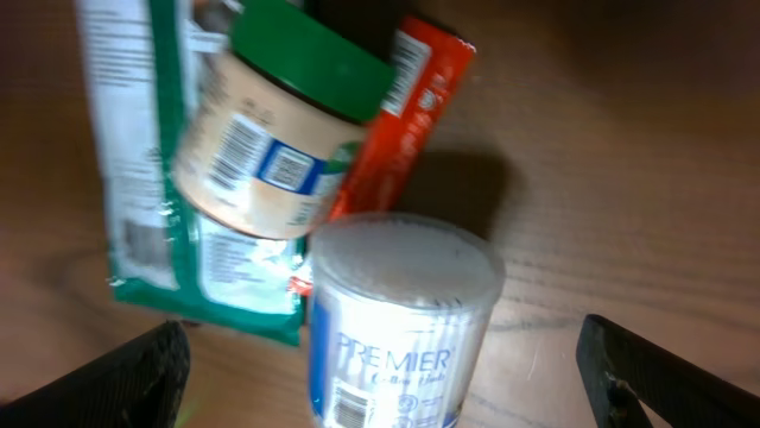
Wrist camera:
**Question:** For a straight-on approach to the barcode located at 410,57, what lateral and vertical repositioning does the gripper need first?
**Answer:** 1.4 centimetres right, 6.3 centimetres up

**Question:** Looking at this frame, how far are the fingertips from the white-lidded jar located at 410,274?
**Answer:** 5.4 centimetres

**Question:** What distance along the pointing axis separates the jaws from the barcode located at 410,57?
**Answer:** 10.8 centimetres

